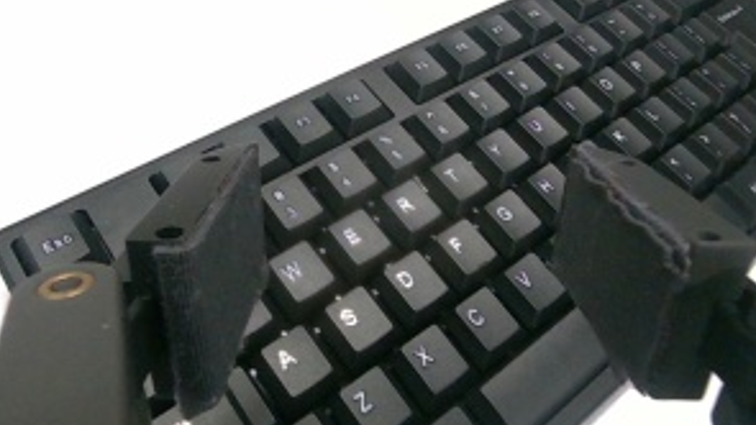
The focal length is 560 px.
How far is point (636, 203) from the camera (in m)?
0.09
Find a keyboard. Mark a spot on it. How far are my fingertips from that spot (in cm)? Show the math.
Where the fingertips would meet: at (399, 213), depth ≈ 10.8 cm
Keyboard: at (708, 55), depth ≈ 21.8 cm
Ahead = object depth - fingertip depth = 21.8 - 10.8 = 11.0 cm
Right of the fingertips ≈ 12.7 cm
Down from the fingertips ≈ -6.8 cm
Straight-line distance = √(ahead² + right² + down²) = √(11.0² + 12.7² + (-6.8)²) = 18.1 cm
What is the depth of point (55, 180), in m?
0.17
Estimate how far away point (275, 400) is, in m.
0.13
